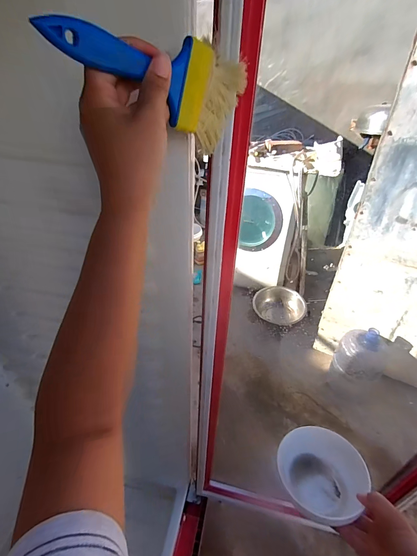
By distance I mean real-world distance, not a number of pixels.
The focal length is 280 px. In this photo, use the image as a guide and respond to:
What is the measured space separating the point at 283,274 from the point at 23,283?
1786mm

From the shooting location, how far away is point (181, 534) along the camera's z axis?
0.873m

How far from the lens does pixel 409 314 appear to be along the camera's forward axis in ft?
4.678

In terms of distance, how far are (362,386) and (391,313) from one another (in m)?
0.495

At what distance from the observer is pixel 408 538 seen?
376mm

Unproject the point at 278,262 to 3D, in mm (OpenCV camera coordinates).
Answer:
(502, -108, 2032)

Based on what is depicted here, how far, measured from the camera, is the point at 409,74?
0.962 meters

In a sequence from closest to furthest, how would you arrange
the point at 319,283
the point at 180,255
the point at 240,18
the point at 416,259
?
the point at 240,18 → the point at 180,255 → the point at 416,259 → the point at 319,283

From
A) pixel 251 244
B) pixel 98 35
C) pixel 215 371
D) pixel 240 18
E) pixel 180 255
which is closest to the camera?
pixel 98 35

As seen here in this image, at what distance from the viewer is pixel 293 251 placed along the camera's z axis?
2.004 meters

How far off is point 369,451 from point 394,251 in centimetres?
96.3

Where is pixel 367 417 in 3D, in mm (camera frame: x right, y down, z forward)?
(914, 800, 1637)

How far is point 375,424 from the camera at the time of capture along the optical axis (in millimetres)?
1611

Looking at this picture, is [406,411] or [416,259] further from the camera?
[406,411]

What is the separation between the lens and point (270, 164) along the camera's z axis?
181.5 cm

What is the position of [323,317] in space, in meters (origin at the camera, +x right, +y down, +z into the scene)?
(0.693, 0.239, 1.722)

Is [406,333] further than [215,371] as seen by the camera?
Yes

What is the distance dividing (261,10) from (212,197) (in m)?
0.175

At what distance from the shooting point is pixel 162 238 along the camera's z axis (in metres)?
0.414

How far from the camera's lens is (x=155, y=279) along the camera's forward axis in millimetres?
457

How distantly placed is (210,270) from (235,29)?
0.267m

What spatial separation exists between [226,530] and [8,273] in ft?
4.210
